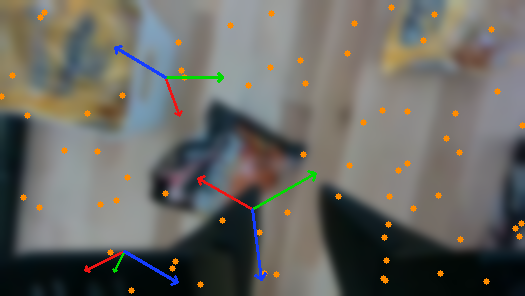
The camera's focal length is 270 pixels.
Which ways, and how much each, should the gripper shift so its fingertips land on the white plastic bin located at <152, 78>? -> 12.6 cm left, 3.2 cm up and 18.1 cm forward
